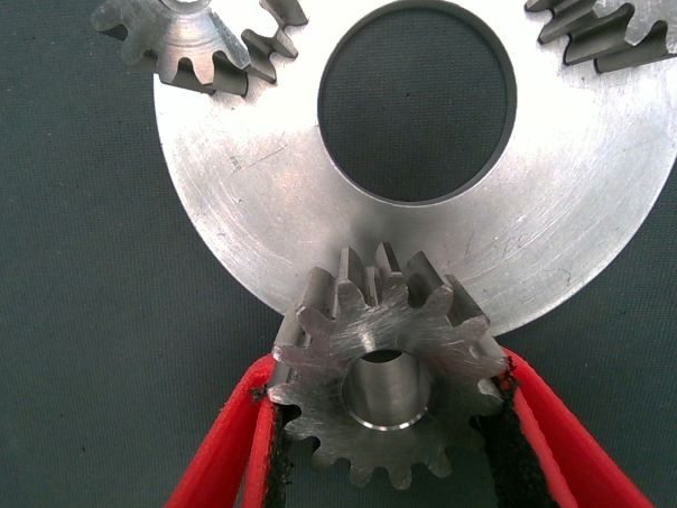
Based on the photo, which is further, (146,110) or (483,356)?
(146,110)

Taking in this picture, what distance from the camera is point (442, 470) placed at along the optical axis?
80 millimetres

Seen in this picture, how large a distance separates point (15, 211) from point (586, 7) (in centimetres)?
16.3

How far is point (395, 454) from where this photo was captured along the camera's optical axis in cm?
7.8

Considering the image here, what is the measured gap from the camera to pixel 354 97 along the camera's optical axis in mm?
117

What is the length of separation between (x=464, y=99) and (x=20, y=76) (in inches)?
4.99

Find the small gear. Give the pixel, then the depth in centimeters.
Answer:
[385,368], 8.6 centimeters

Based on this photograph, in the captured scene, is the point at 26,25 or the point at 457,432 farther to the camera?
the point at 26,25

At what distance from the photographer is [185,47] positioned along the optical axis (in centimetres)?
8.4

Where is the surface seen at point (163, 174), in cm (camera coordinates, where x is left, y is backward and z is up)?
(5.2, -12.7, 2.4)

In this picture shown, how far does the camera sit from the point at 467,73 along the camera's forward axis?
0.113m

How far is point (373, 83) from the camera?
115 mm

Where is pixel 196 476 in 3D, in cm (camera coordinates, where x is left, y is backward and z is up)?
(2.0, -6.3, -3.2)

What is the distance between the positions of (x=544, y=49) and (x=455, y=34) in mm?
22

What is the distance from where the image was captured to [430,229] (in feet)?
0.393

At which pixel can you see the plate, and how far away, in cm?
(563, 216), 11.6 cm

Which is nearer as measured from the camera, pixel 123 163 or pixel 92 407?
pixel 123 163

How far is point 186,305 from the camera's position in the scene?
0.139m

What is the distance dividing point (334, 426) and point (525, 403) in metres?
0.033
